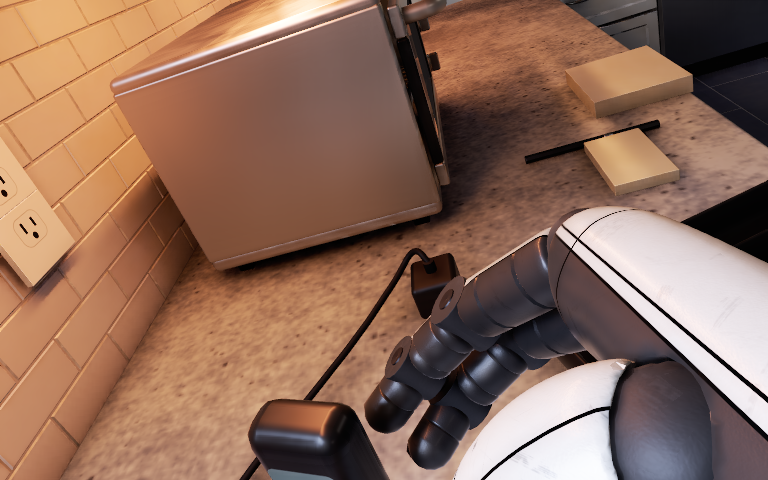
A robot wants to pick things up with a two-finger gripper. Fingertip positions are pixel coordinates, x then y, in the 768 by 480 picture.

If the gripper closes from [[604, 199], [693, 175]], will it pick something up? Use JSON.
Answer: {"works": false, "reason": "off_balance"}

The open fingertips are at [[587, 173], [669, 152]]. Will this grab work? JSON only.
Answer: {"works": true}

